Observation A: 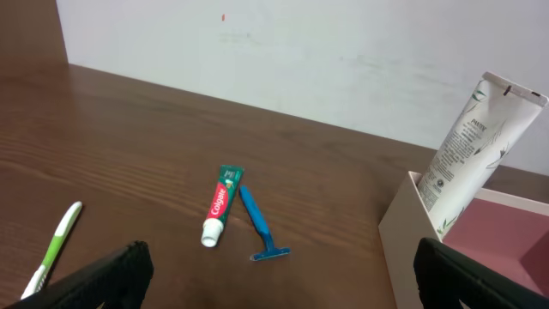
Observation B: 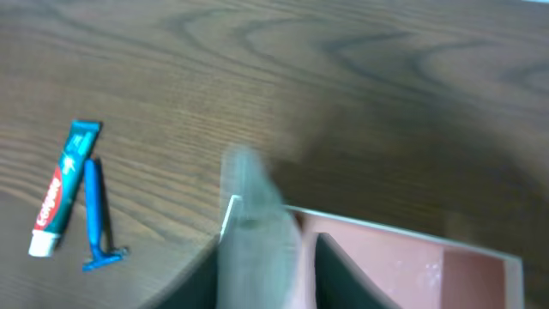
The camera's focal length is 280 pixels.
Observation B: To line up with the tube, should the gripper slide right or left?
Left.

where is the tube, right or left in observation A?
Right.

